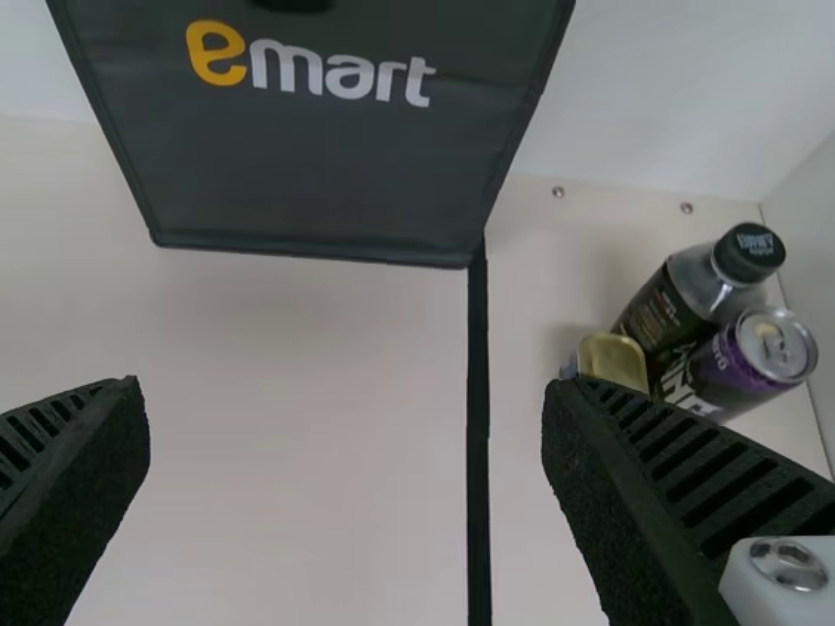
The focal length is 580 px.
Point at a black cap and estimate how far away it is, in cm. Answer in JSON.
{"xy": [749, 252], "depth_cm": 37.8}
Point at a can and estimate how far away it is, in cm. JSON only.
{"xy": [763, 354], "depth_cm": 36.2}
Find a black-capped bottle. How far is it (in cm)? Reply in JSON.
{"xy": [714, 280], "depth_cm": 40.0}
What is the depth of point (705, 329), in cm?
41.6
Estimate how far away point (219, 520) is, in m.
0.43
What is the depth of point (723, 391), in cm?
38.4
